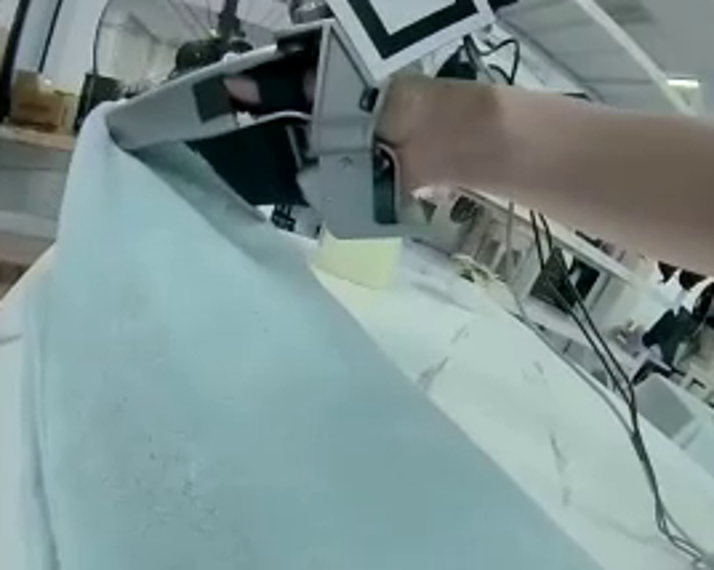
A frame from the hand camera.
### What's the depth to the point at <699, 440>? Answer in cm. Reply in plain English.
Around 114.3 centimetres.

### What's the range from the camera to the point at <480, 139>? Answer in cm. Reply in plain English.
The camera is 20.8 centimetres from the point at <480, 139>.

### depth from camera for the point at <118, 118>
Answer in cm. Reply in plain English.
19.6 centimetres from the camera.

### depth check: the point at <595, 302> beyond the point at <313, 27>? True or false?
true

### Tell me the distance from the camera to the point at <435, 102>. Answer in cm. Reply in plain English.
Maybe 21.0 centimetres.

### Estimate depth: the point at <323, 59>. Answer in cm. Reply in plain English.
The point at <323, 59> sits about 17.3 centimetres away.

